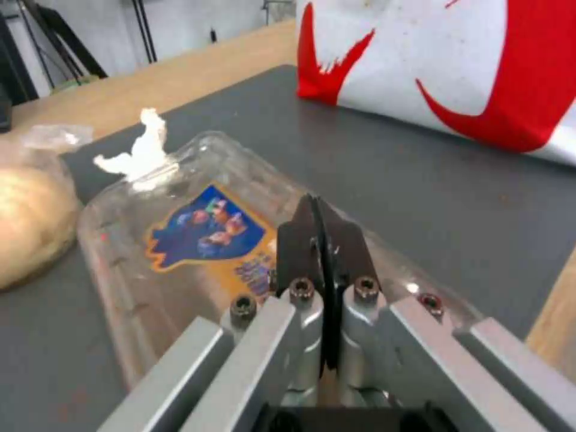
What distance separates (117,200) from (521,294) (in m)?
0.280

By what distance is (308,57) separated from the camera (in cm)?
32.1

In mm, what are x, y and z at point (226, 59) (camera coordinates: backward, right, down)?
(-545, -113, -221)

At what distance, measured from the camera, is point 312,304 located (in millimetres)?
92

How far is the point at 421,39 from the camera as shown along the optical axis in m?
0.222

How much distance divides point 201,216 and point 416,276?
151 millimetres

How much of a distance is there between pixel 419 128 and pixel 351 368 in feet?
0.787

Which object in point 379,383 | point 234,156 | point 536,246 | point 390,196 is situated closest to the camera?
point 379,383

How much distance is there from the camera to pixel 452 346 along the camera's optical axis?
70mm

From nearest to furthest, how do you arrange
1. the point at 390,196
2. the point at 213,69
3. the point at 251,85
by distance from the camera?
the point at 390,196, the point at 251,85, the point at 213,69

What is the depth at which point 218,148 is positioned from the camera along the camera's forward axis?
0.937ft

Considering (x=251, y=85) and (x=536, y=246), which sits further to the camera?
(x=251, y=85)

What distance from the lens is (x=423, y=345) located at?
0.071m

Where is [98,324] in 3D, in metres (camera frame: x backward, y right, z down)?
(-0.167, -0.109, 0.047)

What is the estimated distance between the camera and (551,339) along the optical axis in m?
0.135

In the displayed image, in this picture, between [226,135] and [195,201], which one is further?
[226,135]

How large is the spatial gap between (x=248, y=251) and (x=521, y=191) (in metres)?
0.196

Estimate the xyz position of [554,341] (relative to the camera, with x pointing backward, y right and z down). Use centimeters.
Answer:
(-13.4, 12.5, 4.4)

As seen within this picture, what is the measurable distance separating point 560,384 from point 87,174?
13.55 inches

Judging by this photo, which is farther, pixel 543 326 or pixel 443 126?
pixel 443 126

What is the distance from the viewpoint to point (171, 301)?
0.562 ft

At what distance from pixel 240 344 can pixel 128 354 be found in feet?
0.358

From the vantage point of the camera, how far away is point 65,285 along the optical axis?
0.189m
